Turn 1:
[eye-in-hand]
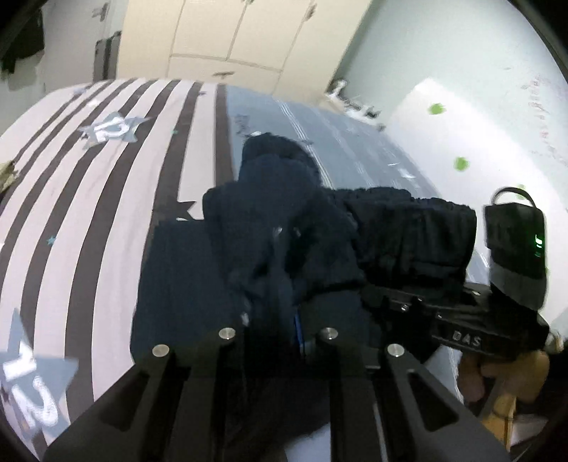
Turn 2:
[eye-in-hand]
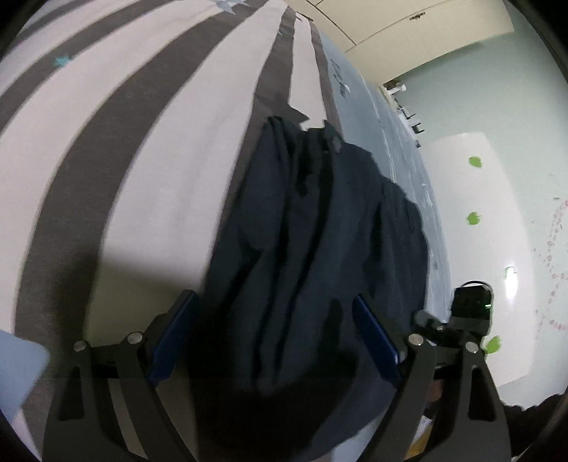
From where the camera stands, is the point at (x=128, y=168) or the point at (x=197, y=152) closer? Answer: the point at (x=128, y=168)
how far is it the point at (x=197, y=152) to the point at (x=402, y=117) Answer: roughly 139.0 cm
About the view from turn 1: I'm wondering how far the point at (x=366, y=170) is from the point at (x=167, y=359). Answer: roughly 70.3 cm
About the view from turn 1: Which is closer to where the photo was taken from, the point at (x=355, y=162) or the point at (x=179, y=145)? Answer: the point at (x=179, y=145)
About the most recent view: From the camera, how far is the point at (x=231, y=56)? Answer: roughly 18.0 cm
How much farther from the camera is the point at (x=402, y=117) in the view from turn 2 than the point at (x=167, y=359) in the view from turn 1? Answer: 98.8 cm
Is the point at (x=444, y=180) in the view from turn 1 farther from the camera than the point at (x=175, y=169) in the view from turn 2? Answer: yes
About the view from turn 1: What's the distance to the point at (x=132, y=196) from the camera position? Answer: roughly 29.1 cm
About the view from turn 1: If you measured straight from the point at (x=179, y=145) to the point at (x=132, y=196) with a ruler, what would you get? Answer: roughly 17.3 cm
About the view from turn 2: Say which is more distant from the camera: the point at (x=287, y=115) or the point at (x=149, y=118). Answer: the point at (x=287, y=115)
